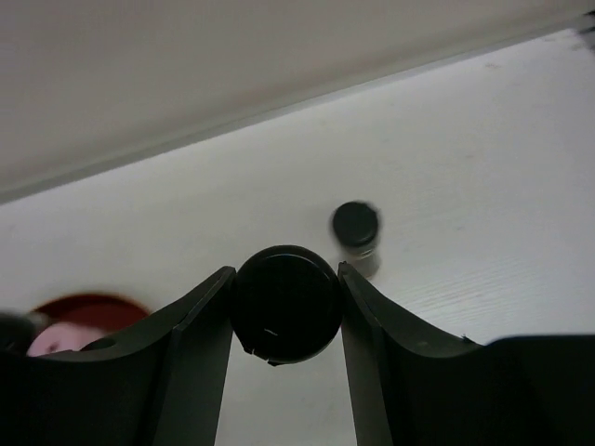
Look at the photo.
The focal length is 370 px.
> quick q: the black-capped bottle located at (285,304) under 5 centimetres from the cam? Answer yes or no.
no
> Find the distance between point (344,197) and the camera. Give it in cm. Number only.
42.1
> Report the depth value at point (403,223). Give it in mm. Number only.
394
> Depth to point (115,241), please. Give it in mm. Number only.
462
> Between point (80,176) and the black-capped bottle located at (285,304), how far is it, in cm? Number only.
51.2
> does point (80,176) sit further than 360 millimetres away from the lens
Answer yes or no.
yes
